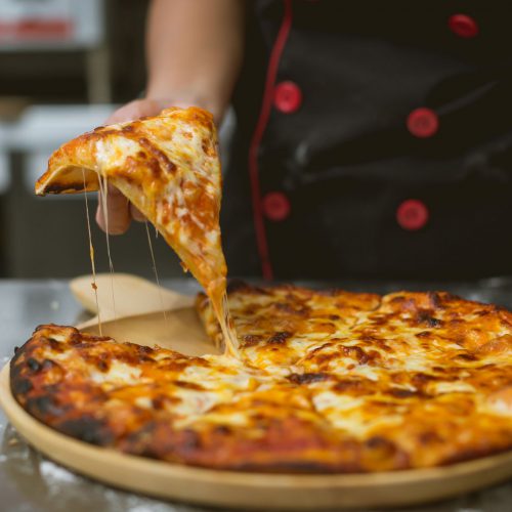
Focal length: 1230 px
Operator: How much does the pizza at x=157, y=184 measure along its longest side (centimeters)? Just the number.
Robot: 14.0
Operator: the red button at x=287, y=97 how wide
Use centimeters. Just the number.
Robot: 2.1
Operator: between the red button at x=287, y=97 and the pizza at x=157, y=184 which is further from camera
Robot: red button
